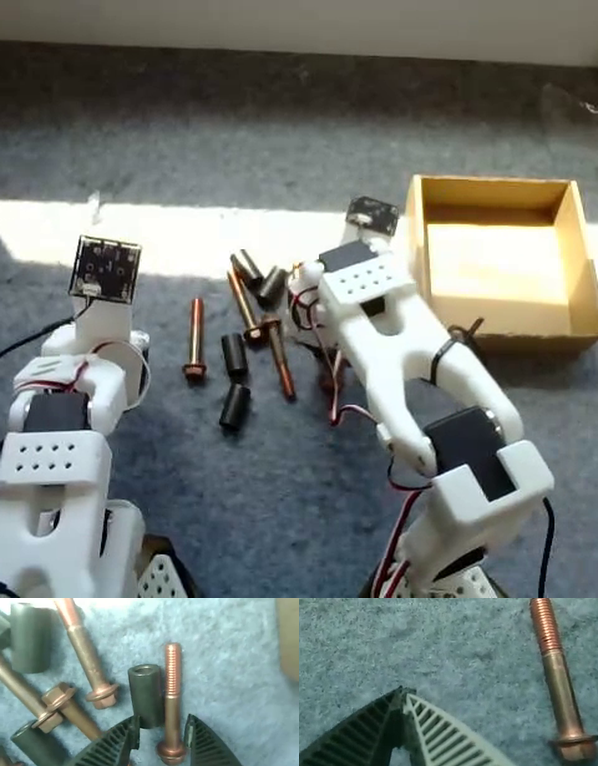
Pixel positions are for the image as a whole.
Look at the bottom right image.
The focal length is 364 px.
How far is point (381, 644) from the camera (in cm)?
18.2
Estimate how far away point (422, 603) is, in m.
0.185
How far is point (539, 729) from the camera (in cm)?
16.0
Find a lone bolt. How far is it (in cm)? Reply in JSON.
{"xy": [561, 679], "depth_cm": 15.5}
